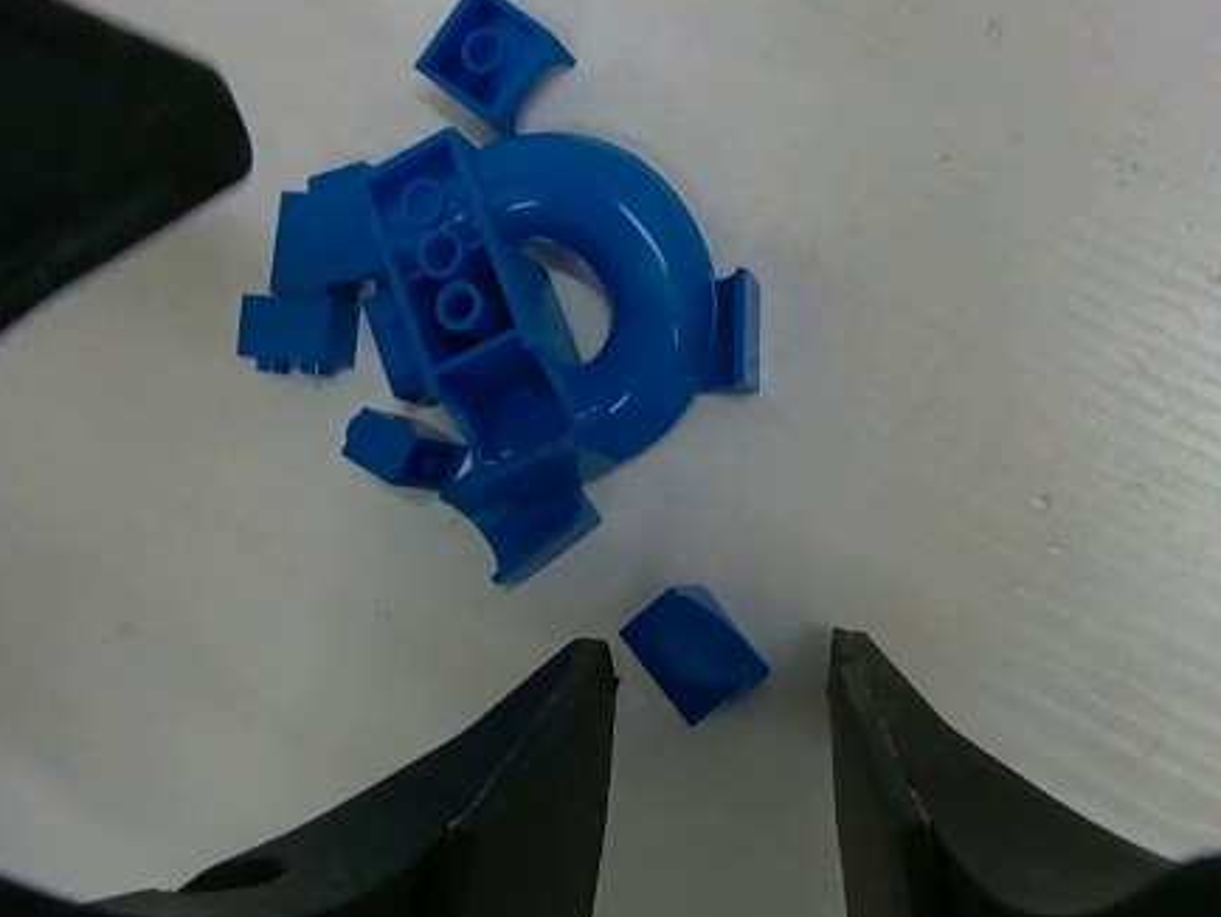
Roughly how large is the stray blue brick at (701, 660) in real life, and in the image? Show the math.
Physical size ≈ 1.7 cm
Endpoints: (653, 601), (732, 699)
Size in the image = sqrt((732 - 653)^2 + (699 - 601)^2) = 126 px
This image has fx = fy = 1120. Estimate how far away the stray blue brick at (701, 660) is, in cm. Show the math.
Depth = focal length * physical size / size in the image = 1120 * 1.7 / 126 = 15.1 cm
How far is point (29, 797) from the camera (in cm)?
18.3
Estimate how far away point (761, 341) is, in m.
0.157
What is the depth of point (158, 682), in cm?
17.8
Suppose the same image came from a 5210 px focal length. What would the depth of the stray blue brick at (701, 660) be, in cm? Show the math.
Depth = focal length * physical size / size in the image = 5210 * 1.7 / 126 = 70.3 cm
